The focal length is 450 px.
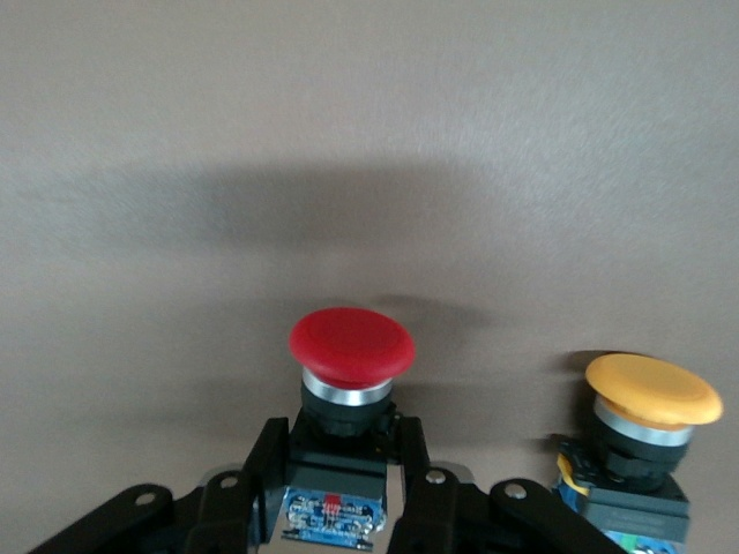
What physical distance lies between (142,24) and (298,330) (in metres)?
0.119

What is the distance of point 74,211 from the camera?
171mm

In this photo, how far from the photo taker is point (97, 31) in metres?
0.155

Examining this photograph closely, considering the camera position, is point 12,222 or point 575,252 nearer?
point 575,252

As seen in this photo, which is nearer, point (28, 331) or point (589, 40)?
point (589, 40)

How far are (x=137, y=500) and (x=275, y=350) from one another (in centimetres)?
7.5

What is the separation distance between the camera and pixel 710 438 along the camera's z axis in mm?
163

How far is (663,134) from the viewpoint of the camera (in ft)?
0.468

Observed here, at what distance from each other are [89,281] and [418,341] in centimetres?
13.2

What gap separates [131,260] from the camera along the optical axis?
0.173 metres

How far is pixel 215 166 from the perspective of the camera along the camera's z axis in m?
0.161

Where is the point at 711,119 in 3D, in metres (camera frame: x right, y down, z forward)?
(0.107, -0.050, 0.140)

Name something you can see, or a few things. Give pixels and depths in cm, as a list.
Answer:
- orange-capped switch (649, 398): 13.6 cm

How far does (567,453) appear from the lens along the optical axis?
0.523ft

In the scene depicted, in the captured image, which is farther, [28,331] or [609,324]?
[28,331]

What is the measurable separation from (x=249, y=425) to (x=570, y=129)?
0.163m

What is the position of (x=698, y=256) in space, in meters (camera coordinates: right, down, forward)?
(0.110, -0.007, 0.149)

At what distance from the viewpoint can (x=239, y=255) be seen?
16.7cm
